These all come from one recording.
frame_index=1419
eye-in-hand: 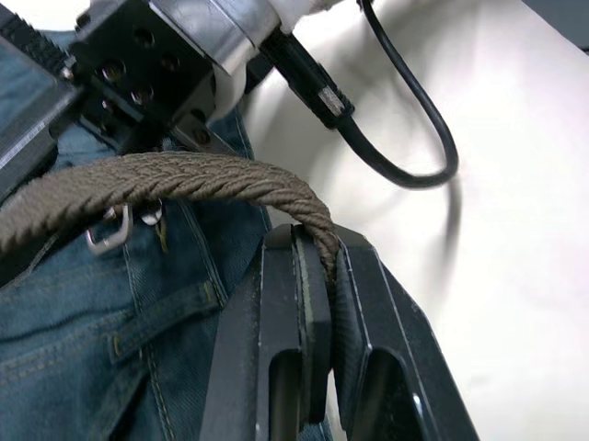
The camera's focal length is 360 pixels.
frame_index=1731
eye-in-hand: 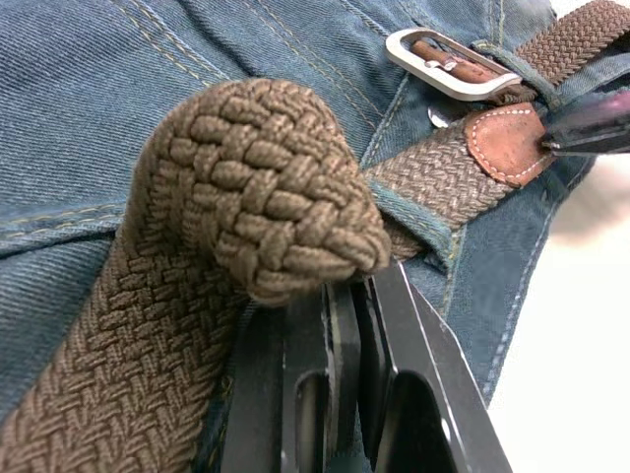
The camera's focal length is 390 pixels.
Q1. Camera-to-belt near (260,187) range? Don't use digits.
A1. six centimetres

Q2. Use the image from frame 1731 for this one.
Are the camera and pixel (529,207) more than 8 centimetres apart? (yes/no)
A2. yes

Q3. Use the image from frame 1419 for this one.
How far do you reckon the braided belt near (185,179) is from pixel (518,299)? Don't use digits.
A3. fifteen centimetres

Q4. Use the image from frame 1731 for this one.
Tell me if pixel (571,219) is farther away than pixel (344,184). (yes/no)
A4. yes

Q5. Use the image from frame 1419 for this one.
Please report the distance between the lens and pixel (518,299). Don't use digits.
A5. fifteen centimetres

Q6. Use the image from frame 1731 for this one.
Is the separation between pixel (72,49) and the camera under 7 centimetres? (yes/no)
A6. no

